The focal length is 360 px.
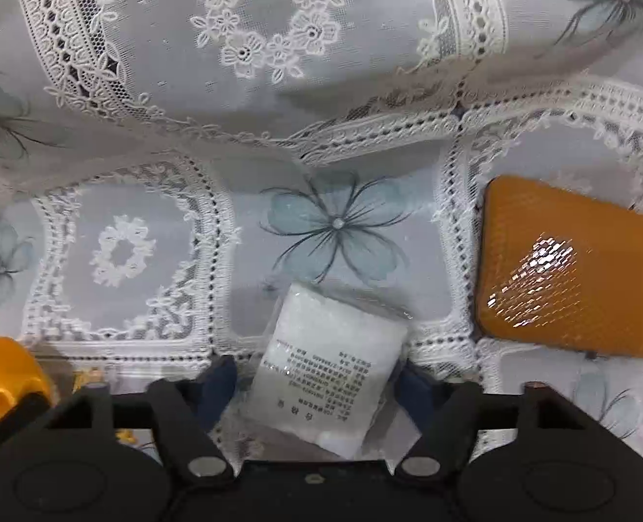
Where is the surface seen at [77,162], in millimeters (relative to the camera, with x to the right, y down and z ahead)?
(-117, -48, 143)

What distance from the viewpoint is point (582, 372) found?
0.14m

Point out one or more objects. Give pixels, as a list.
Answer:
- thin white lace cloth (258,113)

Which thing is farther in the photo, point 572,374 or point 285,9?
point 572,374

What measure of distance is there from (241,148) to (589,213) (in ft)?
0.55

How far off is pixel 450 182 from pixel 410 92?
6.7 centimetres

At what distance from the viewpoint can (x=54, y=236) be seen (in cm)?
19.2

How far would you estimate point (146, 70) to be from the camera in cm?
9.3

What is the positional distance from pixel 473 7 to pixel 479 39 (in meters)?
0.01

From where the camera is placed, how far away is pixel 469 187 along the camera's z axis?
17.1 centimetres

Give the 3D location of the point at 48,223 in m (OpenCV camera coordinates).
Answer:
(-0.181, -0.026, 0.192)

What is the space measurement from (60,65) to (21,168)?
0.09 meters

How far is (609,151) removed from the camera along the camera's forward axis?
0.13 meters

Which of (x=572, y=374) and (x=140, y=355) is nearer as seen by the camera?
(x=572, y=374)

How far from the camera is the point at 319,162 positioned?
5.98 inches

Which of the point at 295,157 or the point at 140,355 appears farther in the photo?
the point at 140,355

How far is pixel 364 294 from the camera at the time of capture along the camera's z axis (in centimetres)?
17.0

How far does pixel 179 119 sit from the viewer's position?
11.4 centimetres
